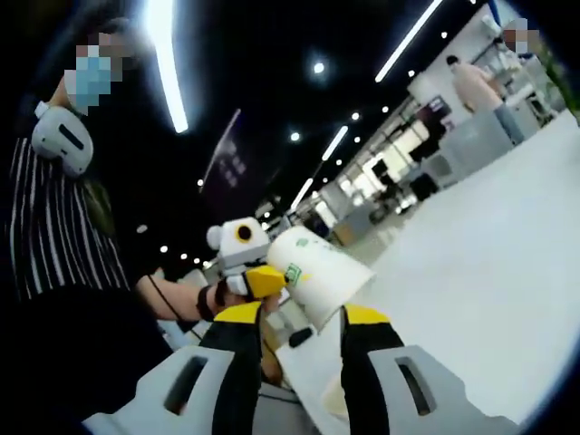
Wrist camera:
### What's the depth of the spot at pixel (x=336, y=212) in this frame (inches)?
211.4 in

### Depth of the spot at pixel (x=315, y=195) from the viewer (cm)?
544.9 cm

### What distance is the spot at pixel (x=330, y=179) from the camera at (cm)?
537.6 cm

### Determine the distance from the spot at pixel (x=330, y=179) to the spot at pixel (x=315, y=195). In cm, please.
61.0 cm

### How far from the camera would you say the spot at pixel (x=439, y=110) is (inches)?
76.5 in

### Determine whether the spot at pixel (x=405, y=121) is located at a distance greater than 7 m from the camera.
no

